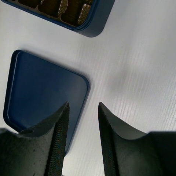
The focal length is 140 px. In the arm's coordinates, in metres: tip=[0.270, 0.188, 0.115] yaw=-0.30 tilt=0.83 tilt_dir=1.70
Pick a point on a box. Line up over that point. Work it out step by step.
Box: pixel (89, 22)
Going straight down, the gripper lands at: (109, 91)
Error right in the image ≈ -0.013 m
Error up in the image ≈ 0.095 m
Image right, in the arm's axes = (cos(yaw), sin(yaw)) = (cos(-0.30), sin(-0.30)) = (0.955, -0.296)
Image up, in the arm's axes = (-sin(yaw), cos(yaw)) = (0.296, 0.955)
Move = error right · image right + error up · image up = -0.013 · (0.955, -0.296) + 0.095 · (0.296, 0.955) = (0.016, 0.095) m
Target = tip + move = (0.270, 0.188) + (0.016, 0.095) = (0.286, 0.283) m
Length of the move = √(0.016² + 0.095²) = 0.096 m
Lined up to begin with (within 0.02 m)? 0.096 ≥ 0.02, so no
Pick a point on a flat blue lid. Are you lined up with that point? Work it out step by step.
Flat blue lid: pixel (42, 92)
Going straight down, the gripper lands at: (109, 91)
Error right in the image ≈ -0.142 m
Error up in the image ≈ -0.012 m
Image right, in the arm's axes = (cos(yaw), sin(yaw)) = (cos(-0.30), sin(-0.30)) = (0.955, -0.296)
Image up, in the arm's axes = (-sin(yaw), cos(yaw)) = (0.296, 0.955)
Move = error right · image right + error up · image up = -0.142 · (0.955, -0.296) + (-0.012) · (0.296, 0.955) = (-0.139, 0.031) m
Target = tip + move = (0.270, 0.188) + (-0.139, 0.031) = (0.131, 0.219) m
Length of the move = √((-0.139)² + 0.031²) = 0.142 m
Lined up (within 0.02 m)? 0.142 ≥ 0.02, so no
